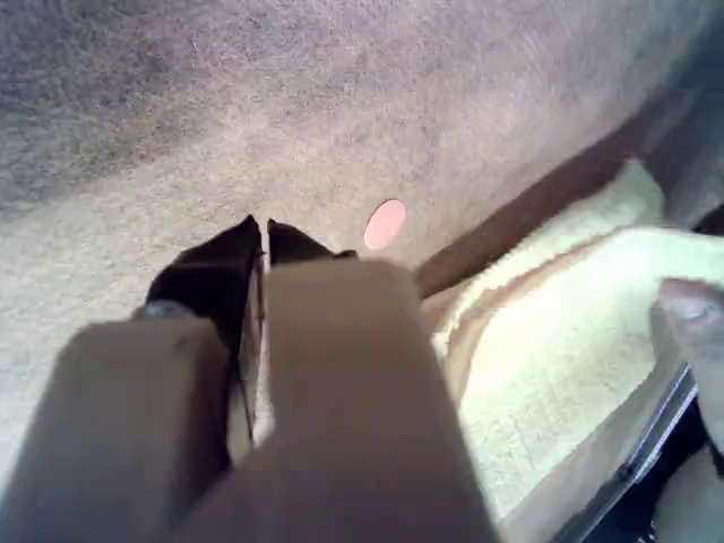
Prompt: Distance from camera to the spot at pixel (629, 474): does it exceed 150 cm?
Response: No.

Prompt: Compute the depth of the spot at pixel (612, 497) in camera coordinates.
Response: About 74.2 cm.

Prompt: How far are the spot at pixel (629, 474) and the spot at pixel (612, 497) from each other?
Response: About 4.3 cm.

